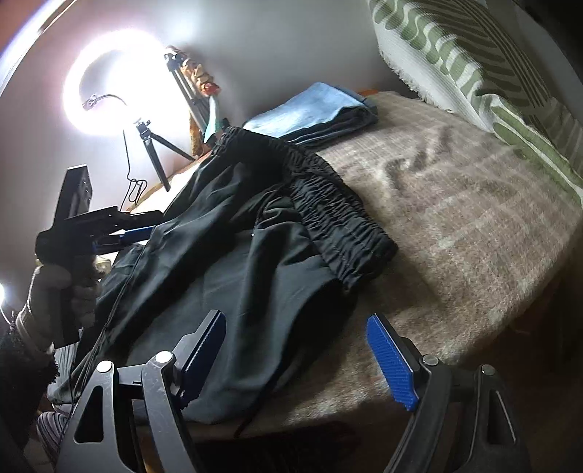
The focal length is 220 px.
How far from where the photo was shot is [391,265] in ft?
0.564

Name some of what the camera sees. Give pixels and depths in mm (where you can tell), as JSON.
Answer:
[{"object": "ring light", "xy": [113, 87]}, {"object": "green-striped pillow", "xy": [474, 55]}, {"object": "elastic waistband", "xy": [339, 226], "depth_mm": 180}]

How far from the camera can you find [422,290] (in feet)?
0.489

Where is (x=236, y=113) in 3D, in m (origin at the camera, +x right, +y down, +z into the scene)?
(-0.157, -0.380, 0.528)

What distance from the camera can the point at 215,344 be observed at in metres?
0.091

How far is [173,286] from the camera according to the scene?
0.761ft

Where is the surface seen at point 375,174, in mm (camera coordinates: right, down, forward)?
(103, -95, 255)

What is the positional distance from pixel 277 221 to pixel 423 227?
14.0 centimetres

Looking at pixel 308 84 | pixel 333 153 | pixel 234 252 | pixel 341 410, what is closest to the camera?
pixel 341 410

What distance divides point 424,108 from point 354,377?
50.9cm

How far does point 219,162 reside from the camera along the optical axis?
10.50 inches

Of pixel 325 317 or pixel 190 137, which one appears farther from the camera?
pixel 190 137

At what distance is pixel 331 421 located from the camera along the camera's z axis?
4.74 inches

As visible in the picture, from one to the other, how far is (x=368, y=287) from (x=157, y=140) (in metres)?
0.613

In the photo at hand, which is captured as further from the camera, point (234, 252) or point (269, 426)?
point (234, 252)

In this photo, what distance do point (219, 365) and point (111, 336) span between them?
201mm

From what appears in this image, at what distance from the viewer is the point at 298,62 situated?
0.454 metres

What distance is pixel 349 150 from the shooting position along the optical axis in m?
0.314
